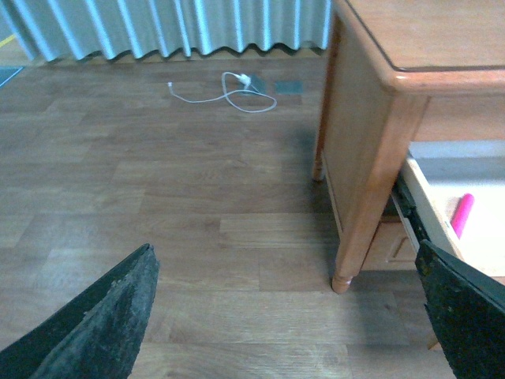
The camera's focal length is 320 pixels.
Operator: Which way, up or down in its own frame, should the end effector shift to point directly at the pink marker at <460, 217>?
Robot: You'd move down.
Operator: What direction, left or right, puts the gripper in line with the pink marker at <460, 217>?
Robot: Right!
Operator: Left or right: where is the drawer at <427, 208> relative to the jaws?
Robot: Confirmed: right.
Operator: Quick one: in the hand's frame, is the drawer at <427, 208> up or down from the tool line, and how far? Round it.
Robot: The gripper should go 5in down.
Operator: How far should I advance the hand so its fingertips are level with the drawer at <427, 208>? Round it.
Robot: Around 9in forward.
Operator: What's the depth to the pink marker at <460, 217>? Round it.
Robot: About 17in from the camera.
